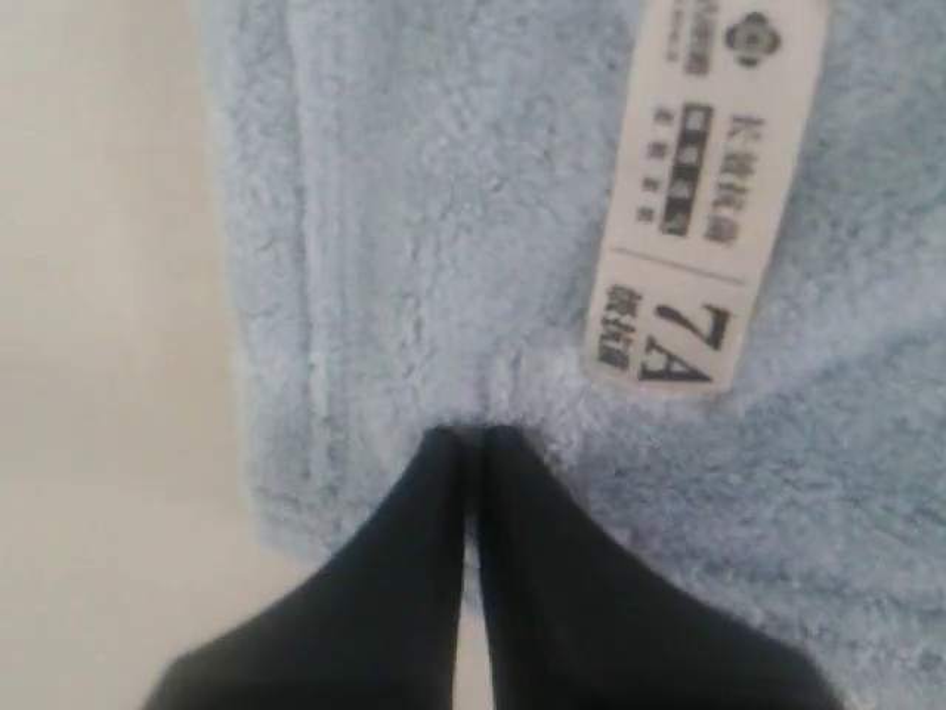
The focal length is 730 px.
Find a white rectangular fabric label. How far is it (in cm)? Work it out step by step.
Pixel: (708, 194)
Opposite edges: (615, 173), (783, 205)
Apparent size = √((783 - 615)² + (205 - 173)²) = 171 px
Physical size ≈ 2.0 cm
Distance = focal length × physical size / apparent size = 730 × 2.0 / 171 = 8.5 cm
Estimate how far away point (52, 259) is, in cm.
15.0
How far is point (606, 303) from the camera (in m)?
0.10
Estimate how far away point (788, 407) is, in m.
0.10
